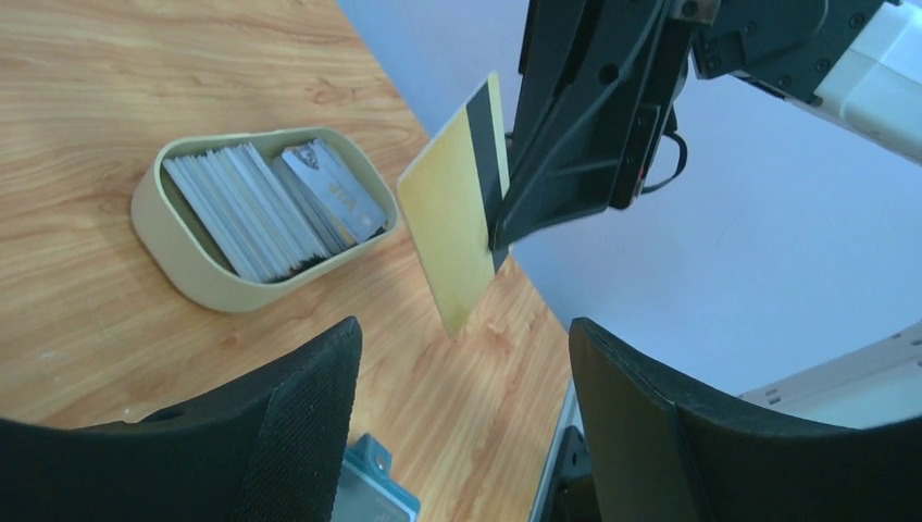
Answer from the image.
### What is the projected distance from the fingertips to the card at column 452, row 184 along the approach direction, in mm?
28 millimeters from the fingertips.

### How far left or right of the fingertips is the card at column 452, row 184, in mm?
My estimate is 5 millimeters to the left.

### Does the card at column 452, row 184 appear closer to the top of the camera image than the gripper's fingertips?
Yes.

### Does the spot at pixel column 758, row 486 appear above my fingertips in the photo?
No.

